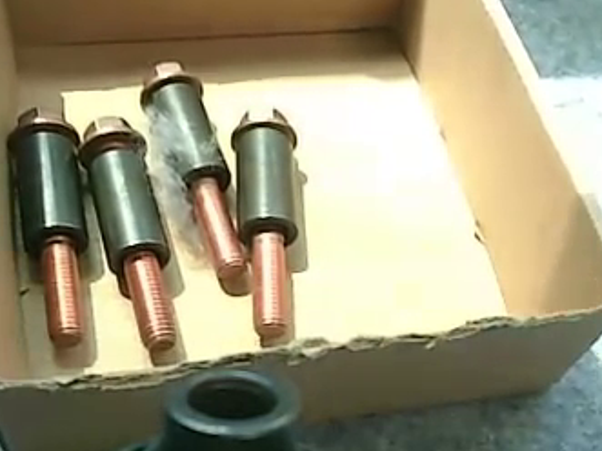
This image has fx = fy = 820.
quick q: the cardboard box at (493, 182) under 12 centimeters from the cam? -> no
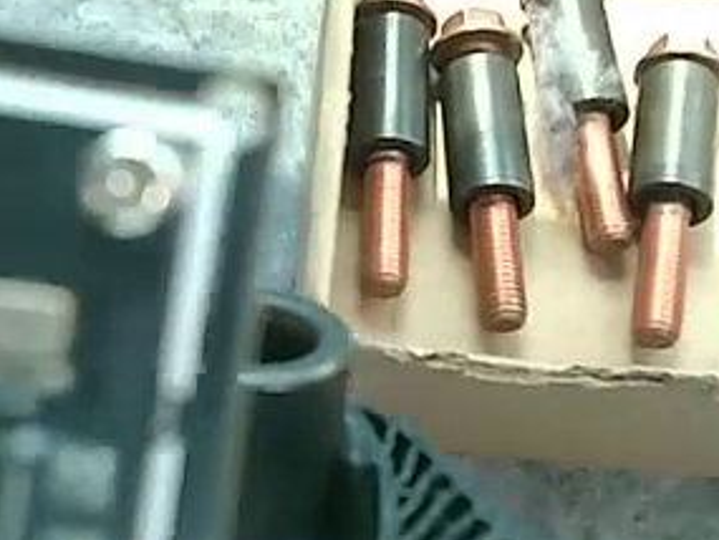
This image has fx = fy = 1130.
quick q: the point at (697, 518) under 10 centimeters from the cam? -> no
